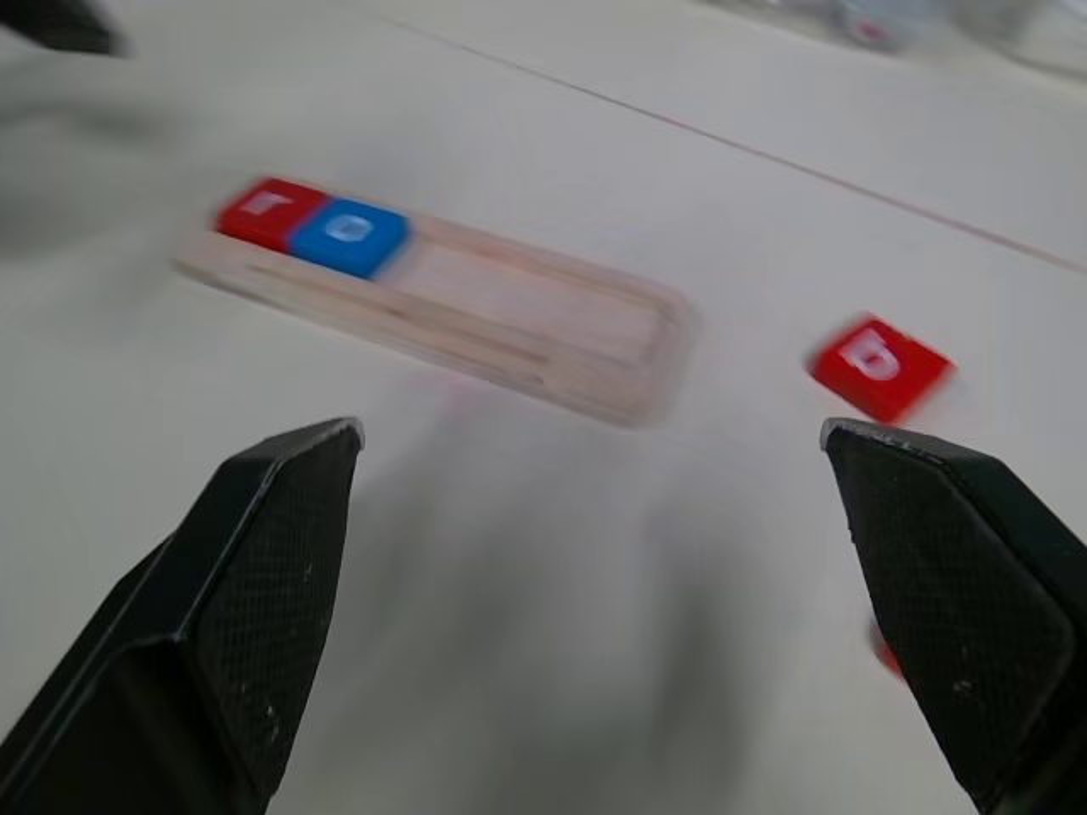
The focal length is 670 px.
> Jaw opening for the red block at pixel column 873, row 365? (in mm)
about 31 millimeters
> What width must the gripper clear to close on the blue block at pixel column 349, row 236? (in mm)
about 34 millimeters
> the depth at the red block at pixel column 873, row 365? (in mm)
about 207 millimeters
> Compute the norm of the vector from the wooden tray at pixel column 571, row 331 to the blue block at pixel column 349, row 236. (in mm)
about 86 millimeters
